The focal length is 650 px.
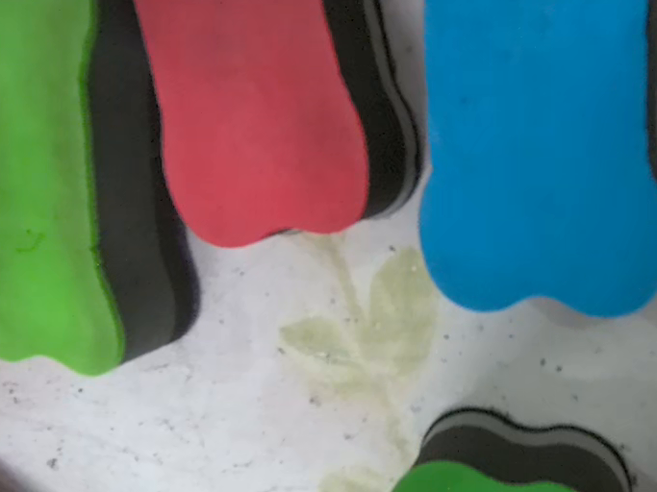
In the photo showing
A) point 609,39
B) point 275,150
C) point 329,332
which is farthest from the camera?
point 329,332

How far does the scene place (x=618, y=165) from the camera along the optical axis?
3.11 inches

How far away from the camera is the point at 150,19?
113 millimetres

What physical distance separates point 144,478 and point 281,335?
52 mm

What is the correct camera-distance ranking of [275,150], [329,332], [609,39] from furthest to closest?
[329,332]
[275,150]
[609,39]

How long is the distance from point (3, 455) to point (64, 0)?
113mm

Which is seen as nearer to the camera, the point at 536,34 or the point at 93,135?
the point at 536,34

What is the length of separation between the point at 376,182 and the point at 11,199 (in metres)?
0.07

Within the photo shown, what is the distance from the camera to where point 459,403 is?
0.12m

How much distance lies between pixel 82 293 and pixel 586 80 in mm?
94

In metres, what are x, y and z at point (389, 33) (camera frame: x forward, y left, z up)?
(0.113, -0.011, 0.034)

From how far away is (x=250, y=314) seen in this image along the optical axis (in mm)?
138

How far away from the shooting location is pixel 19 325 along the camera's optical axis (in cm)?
13.8

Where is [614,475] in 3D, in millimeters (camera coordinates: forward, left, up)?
(101, -48, -36)

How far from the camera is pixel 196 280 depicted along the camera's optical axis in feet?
0.47

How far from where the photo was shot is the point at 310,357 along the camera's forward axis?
0.13m

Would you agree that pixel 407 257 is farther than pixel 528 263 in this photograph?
Yes

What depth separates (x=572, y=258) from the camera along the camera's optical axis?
0.09 meters

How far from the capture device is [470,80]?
8.8 centimetres

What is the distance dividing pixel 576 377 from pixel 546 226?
1.37 inches

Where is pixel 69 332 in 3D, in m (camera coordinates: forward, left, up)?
(0.132, 0.045, -0.015)

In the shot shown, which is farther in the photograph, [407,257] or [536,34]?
[407,257]
